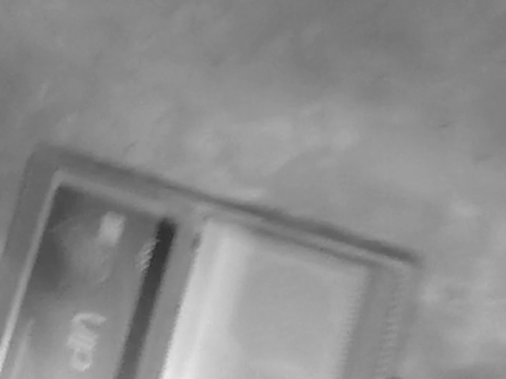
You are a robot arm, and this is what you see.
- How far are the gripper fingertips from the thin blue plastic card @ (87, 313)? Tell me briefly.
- Measured from the fingertips, the thin blue plastic card @ (87, 313) is 160 millimeters away.
